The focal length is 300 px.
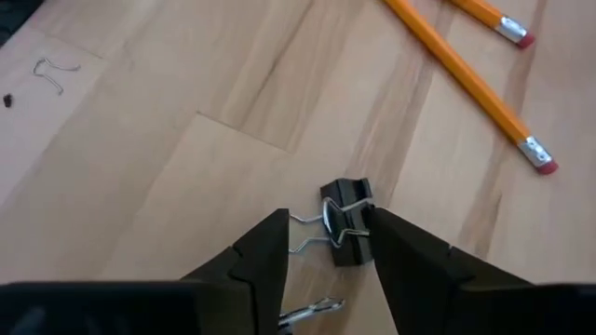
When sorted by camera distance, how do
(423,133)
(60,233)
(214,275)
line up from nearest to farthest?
(214,275)
(60,233)
(423,133)

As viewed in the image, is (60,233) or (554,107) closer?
(60,233)

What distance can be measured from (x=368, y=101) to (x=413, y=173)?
0.125 ft

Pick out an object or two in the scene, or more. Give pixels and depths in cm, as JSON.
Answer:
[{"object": "black binder clip", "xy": [345, 228], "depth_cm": 11.8}]

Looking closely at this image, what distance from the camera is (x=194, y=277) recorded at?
0.06 metres

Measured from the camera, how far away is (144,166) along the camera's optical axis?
0.402ft

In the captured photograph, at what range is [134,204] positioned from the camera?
0.389 feet

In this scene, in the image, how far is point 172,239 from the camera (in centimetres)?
11.7

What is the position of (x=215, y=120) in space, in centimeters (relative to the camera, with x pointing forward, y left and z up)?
(13.0, 3.6, 2.1)

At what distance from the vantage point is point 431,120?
0.14 m

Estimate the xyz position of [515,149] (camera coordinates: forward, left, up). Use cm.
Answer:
(14.1, -10.2, 0.9)

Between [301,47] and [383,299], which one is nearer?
[383,299]

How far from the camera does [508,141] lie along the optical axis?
0.14m

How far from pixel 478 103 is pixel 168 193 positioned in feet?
0.48

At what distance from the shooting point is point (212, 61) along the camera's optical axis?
137 mm

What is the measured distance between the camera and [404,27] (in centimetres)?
15.2

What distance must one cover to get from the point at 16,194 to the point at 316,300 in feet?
0.40

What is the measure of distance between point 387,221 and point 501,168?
0.08 m
